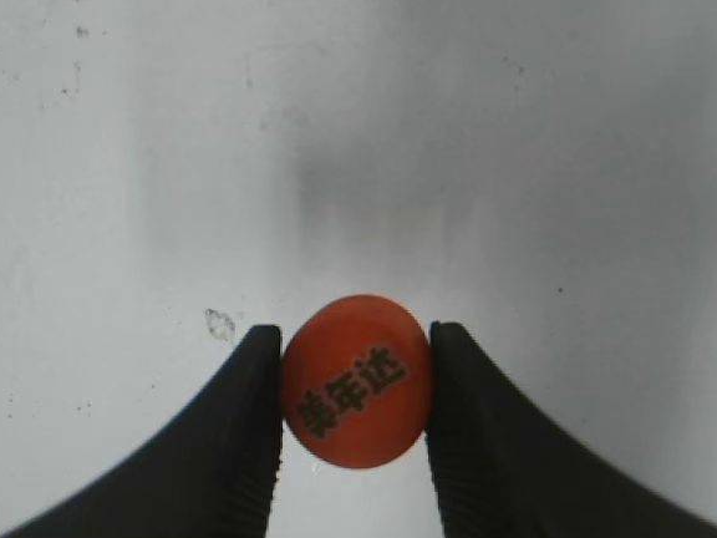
Q: Give the depth of the point at <13, 374> relative to the camera. In cm, please. Just the number.
A: 16.5
Q: Identify whichever of the point at <549, 211> and the cap @ <356, 381> lies farther from the camera.
A: point at <549, 211>
Q: How far apart are the point at <253, 529> and the cap @ <356, 381> in real space, point to point? In cm, please. Just the number.
A: 2.9
Q: At what distance from the camera does the point at <253, 529> appear? In cm, please. Just the number.
A: 9.0
Q: the depth at the point at <676, 382>? In cm, please. Just the number.
A: 15.1
Q: What depth does the camera see the point at <555, 166> at? In cm, please. Just the number.
A: 13.7
Q: I want to know how far the point at <700, 455> is from the camera. In cm, please. Just the number.
A: 15.7
